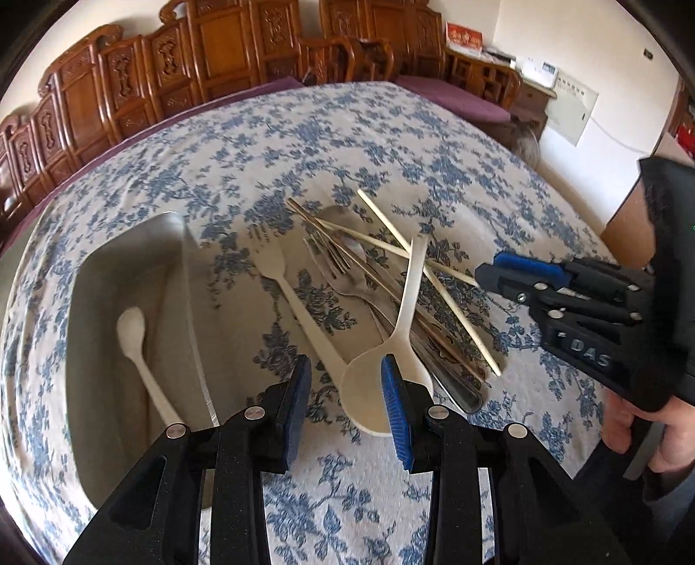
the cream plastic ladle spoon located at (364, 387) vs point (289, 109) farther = point (289, 109)
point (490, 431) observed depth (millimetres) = 69
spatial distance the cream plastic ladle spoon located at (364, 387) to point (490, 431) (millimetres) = 81
